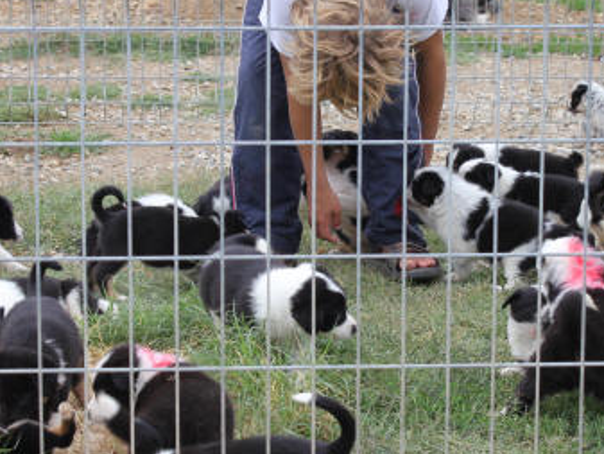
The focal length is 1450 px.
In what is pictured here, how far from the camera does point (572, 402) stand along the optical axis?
4912 millimetres

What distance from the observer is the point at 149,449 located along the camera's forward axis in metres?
3.85

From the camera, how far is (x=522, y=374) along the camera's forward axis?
4.91 metres

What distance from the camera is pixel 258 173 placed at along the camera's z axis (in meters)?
6.46

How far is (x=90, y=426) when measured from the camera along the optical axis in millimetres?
4404

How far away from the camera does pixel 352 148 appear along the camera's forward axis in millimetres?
6862

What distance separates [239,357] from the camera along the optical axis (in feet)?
16.3

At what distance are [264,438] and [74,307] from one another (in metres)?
1.97

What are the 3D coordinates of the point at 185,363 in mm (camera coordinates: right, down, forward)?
(-361, 422, 4537)

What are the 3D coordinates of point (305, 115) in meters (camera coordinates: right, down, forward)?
(0.01, -0.41, 5.37)

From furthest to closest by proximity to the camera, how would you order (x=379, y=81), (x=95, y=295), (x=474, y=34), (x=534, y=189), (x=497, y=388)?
(x=474, y=34) > (x=534, y=189) > (x=95, y=295) > (x=497, y=388) > (x=379, y=81)

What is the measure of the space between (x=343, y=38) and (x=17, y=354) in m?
1.31

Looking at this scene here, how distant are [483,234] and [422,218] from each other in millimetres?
472

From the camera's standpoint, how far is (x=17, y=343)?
183 inches

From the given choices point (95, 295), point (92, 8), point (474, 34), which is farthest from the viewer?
point (92, 8)

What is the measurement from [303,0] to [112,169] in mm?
4471

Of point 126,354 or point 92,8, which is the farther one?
point 92,8

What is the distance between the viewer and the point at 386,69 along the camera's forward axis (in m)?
4.21

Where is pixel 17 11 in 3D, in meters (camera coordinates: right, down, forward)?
(-2.51, -1.89, 12.82)

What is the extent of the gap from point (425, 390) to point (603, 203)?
293 centimetres

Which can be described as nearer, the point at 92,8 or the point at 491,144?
the point at 491,144

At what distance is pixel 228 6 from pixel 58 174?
3535mm

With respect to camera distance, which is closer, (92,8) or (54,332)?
(54,332)
